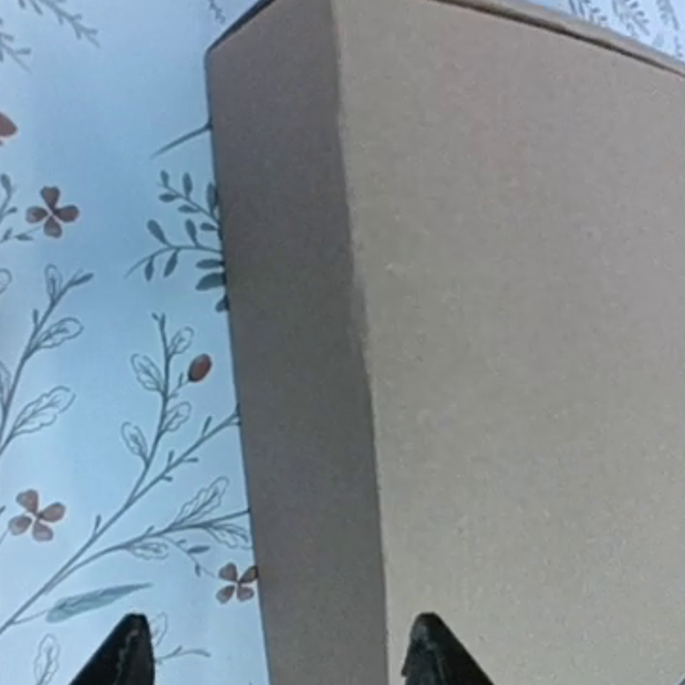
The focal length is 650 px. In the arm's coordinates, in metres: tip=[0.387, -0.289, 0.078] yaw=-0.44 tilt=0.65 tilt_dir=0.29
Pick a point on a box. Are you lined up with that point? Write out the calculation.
Box: at (472, 186)
Going straight down, the gripper lands at: (132, 510)
Offset right in the picture ≈ 0.056 m
Offset up in the picture ≈ 0.081 m
Picture right, in the arm's axes = (cos(yaw), sin(yaw)) = (cos(-0.44), sin(-0.44)) = (0.905, -0.426)
Picture up, in the arm's axes = (-sin(yaw), cos(yaw)) = (0.426, 0.905)
Move = offset right × picture right + offset up × picture up = 0.056 × (0.905, -0.426) + 0.081 × (0.426, 0.905) = (0.085, 0.049) m
Goal = tip + move = (0.387, -0.289) + (0.085, 0.049) = (0.472, -0.240) m
Length of the move = √(0.085² + 0.049²) = 0.098 m
Lined up (within 0.02 m)? 0.098 ≥ 0.02, so no
